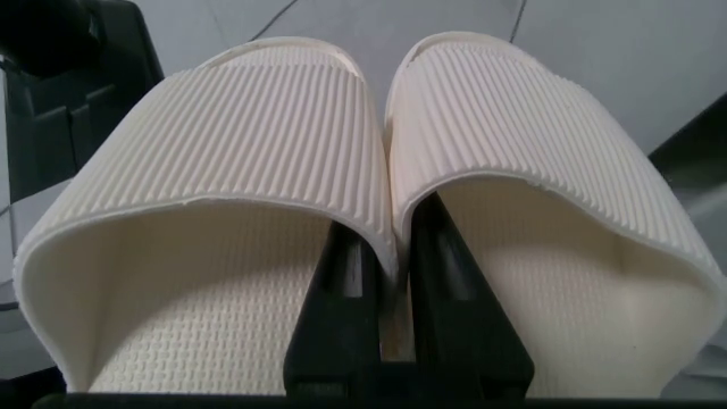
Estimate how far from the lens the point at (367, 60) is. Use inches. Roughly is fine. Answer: The depth is 33 inches.
